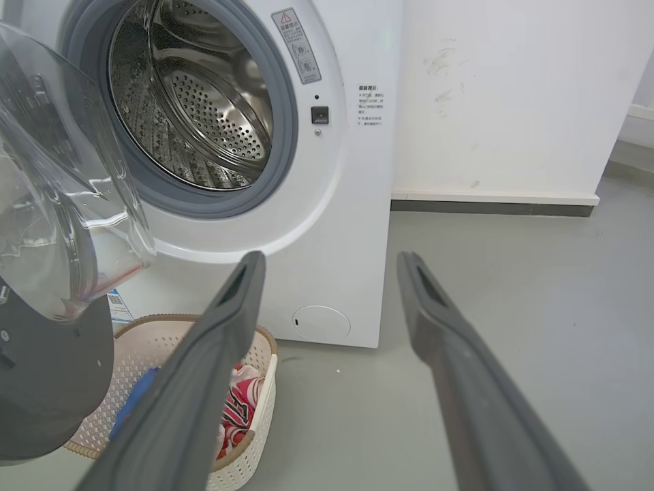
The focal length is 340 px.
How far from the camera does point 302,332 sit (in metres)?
0.68

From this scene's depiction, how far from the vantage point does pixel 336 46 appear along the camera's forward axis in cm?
37.0

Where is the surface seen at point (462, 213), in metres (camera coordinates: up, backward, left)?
(0.111, -1.141, -0.457)

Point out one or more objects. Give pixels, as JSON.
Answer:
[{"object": "laundry basket", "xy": [191, 318]}]

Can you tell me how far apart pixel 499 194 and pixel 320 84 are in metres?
0.87

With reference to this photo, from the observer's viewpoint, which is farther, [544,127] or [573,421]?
[544,127]

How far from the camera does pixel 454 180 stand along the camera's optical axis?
1.07 m

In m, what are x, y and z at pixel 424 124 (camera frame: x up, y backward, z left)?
(0.357, -0.986, -0.286)

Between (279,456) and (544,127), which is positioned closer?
(279,456)

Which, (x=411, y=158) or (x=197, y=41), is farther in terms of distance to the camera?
(x=411, y=158)

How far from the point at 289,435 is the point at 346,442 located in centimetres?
10.0

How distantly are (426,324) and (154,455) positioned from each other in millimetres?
65

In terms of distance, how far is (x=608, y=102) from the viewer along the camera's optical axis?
89.3cm

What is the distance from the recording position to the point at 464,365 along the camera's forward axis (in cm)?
7.5

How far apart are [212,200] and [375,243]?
27.2 cm

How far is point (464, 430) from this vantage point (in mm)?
65

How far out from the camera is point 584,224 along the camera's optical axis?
1.06 metres

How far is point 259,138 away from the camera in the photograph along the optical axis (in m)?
0.86
